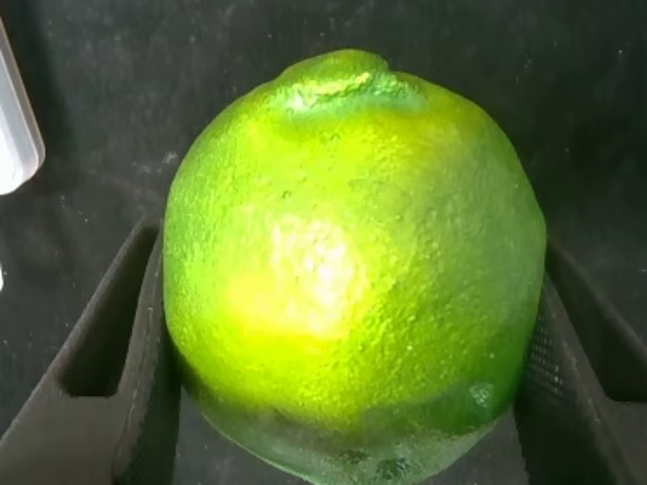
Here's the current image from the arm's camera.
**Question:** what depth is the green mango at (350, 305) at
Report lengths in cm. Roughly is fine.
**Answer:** The green mango at (350, 305) sits about 8 centimetres away.

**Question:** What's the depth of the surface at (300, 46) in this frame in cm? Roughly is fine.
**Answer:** That's 10 centimetres.

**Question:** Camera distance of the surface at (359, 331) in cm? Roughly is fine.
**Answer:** Depth: 8 centimetres.

